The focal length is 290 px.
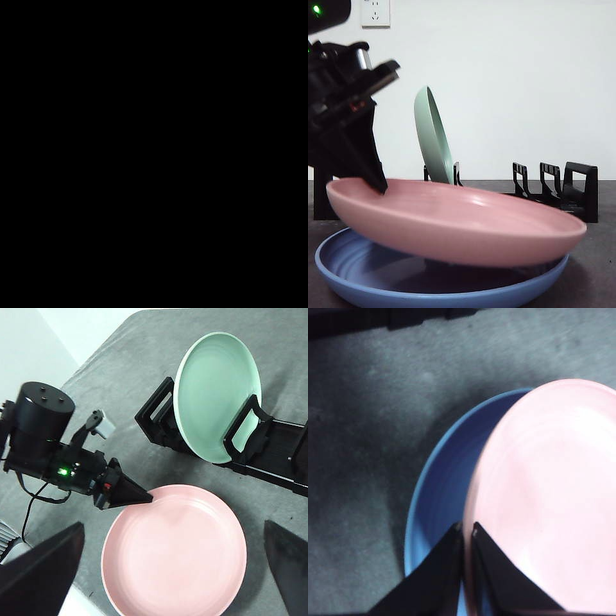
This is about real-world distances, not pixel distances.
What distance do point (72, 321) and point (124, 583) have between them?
124.1 centimetres

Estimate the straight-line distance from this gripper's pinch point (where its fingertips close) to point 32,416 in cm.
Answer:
26.6

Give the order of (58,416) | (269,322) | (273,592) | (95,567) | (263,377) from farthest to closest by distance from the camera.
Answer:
(269,322)
(263,377)
(95,567)
(273,592)
(58,416)

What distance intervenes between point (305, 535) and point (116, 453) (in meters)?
0.403

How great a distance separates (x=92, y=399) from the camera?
2.672ft

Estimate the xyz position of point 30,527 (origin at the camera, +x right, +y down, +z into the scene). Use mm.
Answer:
(-254, 135, 620)

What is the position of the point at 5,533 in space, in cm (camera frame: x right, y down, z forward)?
(-82.3, 40.2, 167.9)

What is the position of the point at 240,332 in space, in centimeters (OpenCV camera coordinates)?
(21.6, -32.4, 71.2)

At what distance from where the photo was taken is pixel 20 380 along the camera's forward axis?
146.2 centimetres

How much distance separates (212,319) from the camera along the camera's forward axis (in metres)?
0.805

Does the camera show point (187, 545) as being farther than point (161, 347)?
No

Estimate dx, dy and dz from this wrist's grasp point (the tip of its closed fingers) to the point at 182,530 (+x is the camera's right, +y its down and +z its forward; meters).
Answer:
(0.036, 0.079, 0.331)

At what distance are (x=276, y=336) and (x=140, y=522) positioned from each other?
51.9 cm

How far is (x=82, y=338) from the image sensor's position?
137.7cm

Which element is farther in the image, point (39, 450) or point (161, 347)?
point (161, 347)

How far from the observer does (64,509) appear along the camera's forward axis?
1.994 ft

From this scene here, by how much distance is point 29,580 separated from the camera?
86 millimetres

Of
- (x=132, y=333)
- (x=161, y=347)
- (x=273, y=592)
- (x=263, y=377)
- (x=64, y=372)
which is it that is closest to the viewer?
(x=273, y=592)

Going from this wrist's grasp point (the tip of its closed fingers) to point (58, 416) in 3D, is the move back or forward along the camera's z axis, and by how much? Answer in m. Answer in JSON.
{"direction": "forward", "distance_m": 0.217}

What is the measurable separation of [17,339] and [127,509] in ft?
4.062

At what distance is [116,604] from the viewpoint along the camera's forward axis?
0.397 meters

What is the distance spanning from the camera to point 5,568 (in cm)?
8.8

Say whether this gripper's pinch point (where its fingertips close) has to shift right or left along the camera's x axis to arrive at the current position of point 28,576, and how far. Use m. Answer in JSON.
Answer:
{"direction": "left", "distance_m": 0.045}

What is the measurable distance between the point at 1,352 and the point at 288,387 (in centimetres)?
129.3

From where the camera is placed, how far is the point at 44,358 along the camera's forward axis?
1.479 m

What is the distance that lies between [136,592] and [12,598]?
0.371 m

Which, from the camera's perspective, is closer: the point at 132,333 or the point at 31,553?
the point at 31,553
